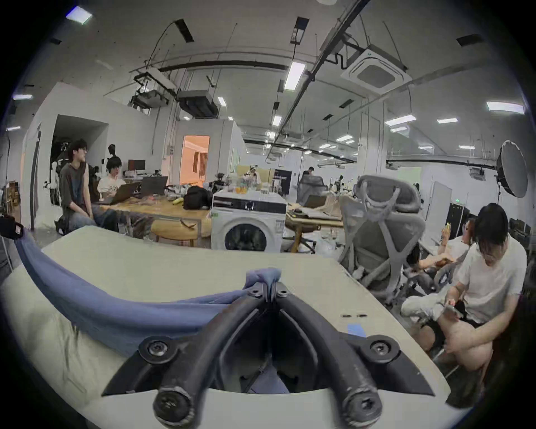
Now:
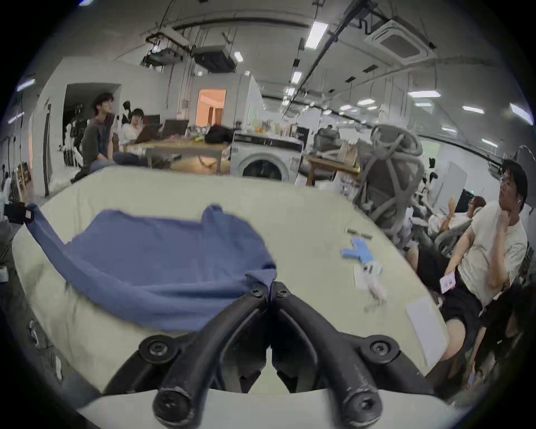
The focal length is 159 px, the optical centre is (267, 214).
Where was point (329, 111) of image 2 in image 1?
[309, 151]
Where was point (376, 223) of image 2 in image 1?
[369, 288]
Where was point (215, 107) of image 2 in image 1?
[199, 152]
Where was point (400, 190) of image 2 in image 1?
[395, 252]
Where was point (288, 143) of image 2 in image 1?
[272, 204]
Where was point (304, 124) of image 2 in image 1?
[286, 166]
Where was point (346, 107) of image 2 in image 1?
[325, 146]
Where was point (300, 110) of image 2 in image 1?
[281, 152]
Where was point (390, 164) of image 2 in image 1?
[383, 225]
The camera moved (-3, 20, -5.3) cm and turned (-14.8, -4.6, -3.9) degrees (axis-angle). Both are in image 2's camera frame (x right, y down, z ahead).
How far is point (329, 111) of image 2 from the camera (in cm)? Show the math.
Match in image 1: (309, 151)
Lens distortion: too large to triangulate
Depth by eye ~ 669.5 cm
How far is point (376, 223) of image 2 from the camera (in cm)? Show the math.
Match in image 1: (369, 288)
Lens distortion: too large to triangulate
Depth by eye ~ 82.8 cm
